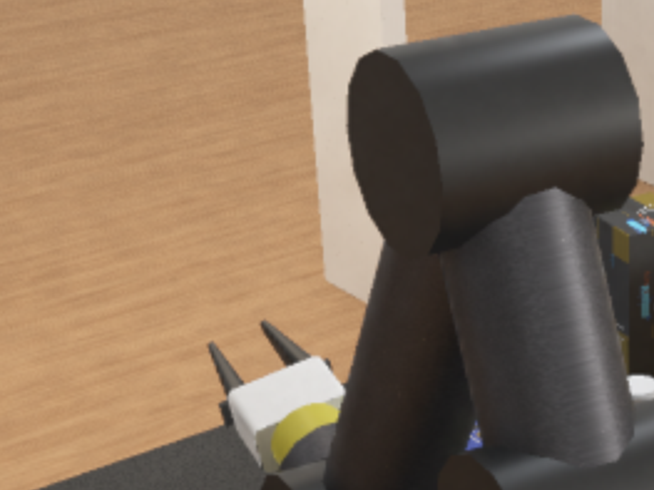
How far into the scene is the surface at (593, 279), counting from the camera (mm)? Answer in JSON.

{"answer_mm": 903}

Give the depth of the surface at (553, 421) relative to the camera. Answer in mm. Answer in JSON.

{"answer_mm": 890}

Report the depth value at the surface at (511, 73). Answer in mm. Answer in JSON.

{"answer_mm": 882}

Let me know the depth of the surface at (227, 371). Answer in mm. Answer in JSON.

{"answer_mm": 1337}

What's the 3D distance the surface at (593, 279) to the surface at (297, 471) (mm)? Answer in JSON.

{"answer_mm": 328}

